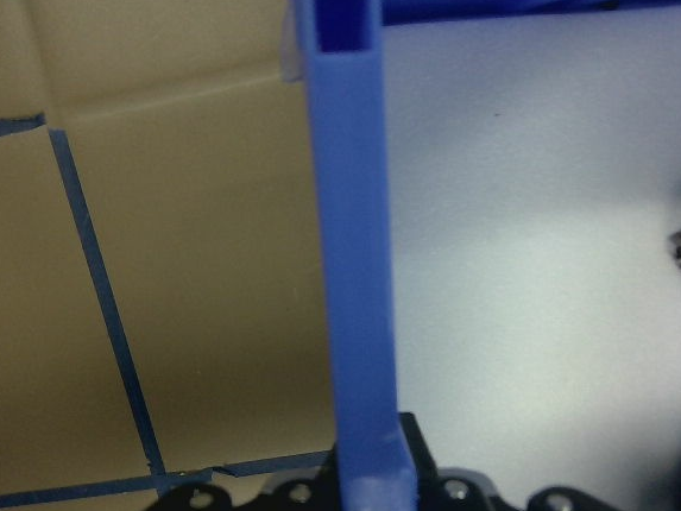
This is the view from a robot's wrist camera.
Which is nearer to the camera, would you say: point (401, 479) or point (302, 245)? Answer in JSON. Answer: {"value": "point (401, 479)"}
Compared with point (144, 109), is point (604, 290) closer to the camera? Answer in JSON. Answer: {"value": true}
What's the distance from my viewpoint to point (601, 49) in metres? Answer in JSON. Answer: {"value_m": 0.207}
